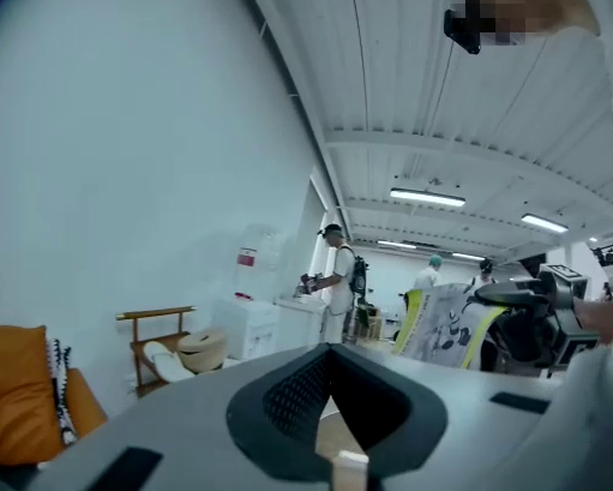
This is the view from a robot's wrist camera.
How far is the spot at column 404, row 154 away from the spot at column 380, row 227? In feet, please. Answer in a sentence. The distance is about 9.5 feet.
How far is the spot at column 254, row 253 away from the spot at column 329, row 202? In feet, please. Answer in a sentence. The distance is about 9.8 feet.
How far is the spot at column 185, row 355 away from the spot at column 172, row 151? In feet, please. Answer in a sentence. The distance is about 2.9 feet.
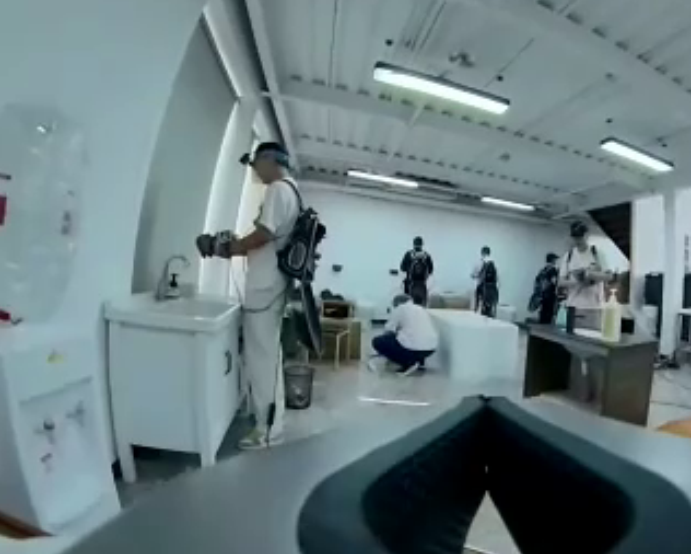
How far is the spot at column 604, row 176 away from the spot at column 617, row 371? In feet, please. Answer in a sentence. The distance is about 13.2 feet.
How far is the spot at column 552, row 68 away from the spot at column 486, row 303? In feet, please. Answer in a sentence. The distance is about 11.1 feet.
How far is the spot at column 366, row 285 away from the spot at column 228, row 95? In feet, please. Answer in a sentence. The distance is about 10.7 feet.
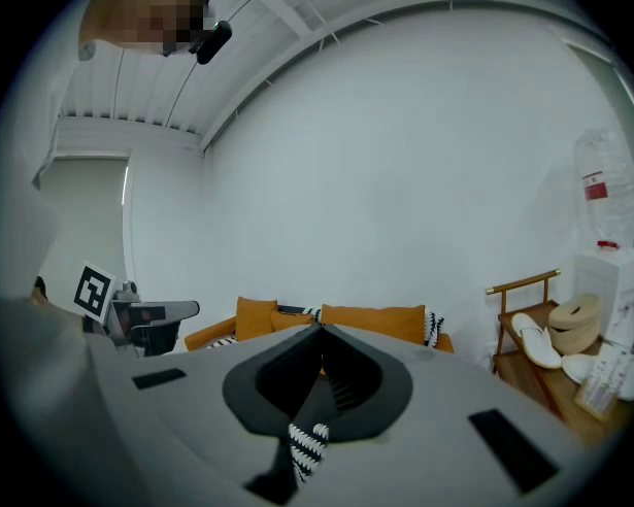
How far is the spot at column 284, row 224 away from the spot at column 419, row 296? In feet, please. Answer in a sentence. The distance is about 3.2 feet.
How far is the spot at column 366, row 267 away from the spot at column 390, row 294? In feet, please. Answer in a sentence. The distance is about 0.6 feet.
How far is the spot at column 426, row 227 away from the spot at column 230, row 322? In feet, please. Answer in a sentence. The distance is about 5.6 feet.
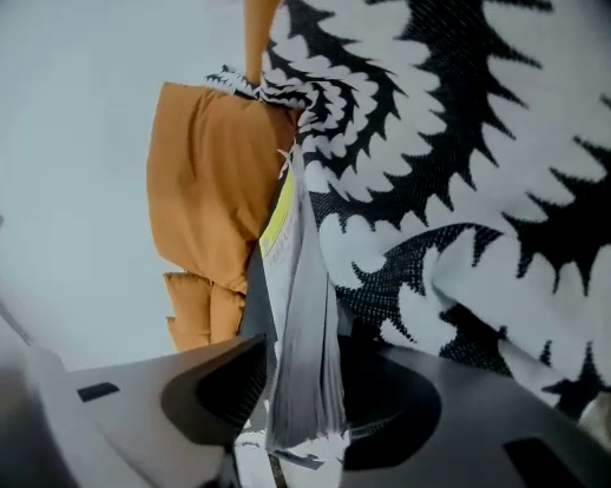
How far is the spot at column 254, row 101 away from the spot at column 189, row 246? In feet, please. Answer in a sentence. The distance is about 1.3 feet.
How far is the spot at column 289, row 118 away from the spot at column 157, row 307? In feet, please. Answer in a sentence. The distance is about 3.6 feet.
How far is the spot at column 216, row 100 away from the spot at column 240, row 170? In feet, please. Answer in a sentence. The distance is about 0.5 feet.
